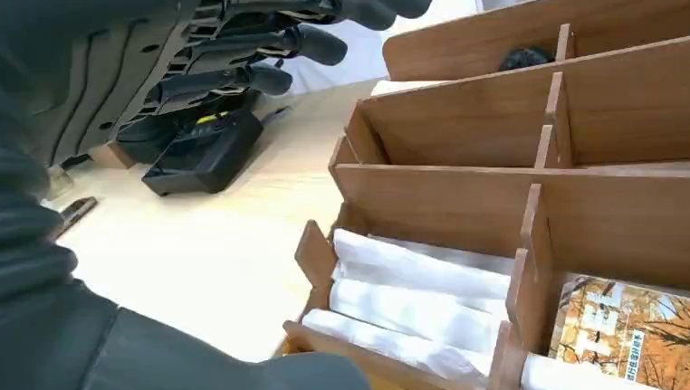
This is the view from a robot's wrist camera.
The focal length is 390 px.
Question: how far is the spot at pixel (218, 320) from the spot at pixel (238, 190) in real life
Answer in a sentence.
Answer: The Euclidean distance from the spot at pixel (238, 190) to the spot at pixel (218, 320) measures 22.1 cm.

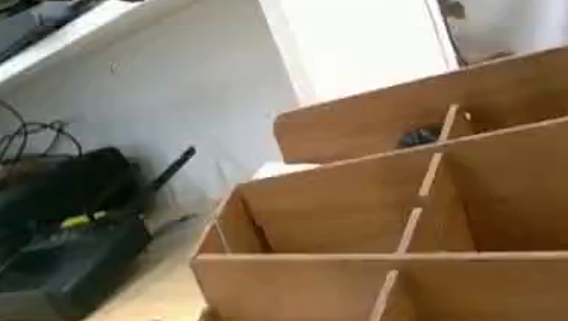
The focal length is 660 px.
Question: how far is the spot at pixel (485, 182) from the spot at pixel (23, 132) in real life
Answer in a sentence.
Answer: The Euclidean distance from the spot at pixel (23, 132) to the spot at pixel (485, 182) measures 88.5 cm.

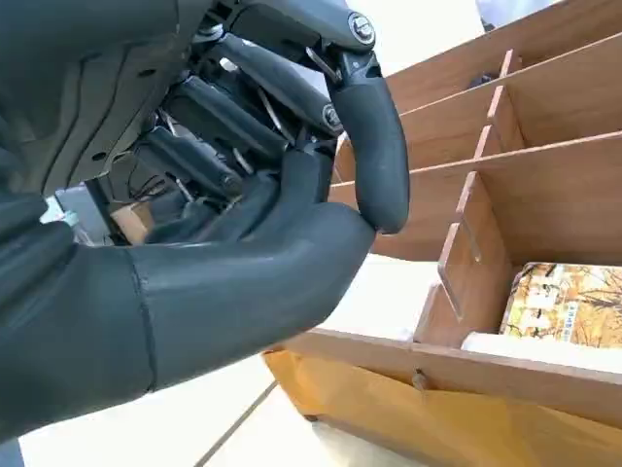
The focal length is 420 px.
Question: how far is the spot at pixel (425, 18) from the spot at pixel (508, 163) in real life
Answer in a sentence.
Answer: The Euclidean distance from the spot at pixel (508, 163) to the spot at pixel (425, 18) measures 33.4 cm.

